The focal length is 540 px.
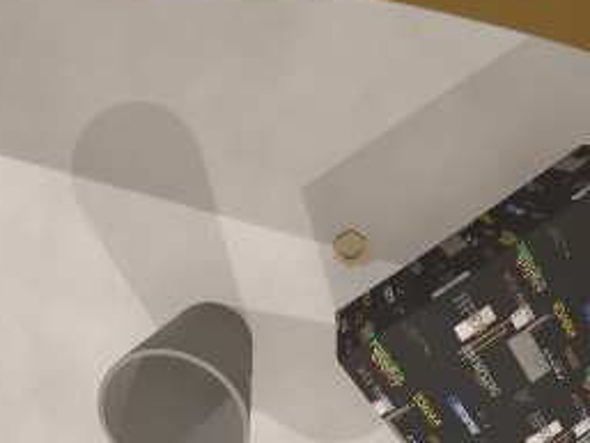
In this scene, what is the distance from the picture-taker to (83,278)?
34.2 centimetres

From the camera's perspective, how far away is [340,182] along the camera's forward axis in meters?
0.32

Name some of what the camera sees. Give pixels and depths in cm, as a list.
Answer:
- box (547,359): 25.6 cm
- nut (354,258): 31.9 cm
- cup (182,398): 31.5 cm

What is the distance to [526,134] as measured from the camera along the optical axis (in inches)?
12.06

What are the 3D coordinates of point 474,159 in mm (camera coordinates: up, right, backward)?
(38, 109, -312)

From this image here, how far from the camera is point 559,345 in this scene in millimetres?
254

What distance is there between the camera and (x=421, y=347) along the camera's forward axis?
10.18 inches

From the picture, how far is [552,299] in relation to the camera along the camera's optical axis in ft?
0.82

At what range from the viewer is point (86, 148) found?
1.068ft

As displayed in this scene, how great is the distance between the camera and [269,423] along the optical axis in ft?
1.16
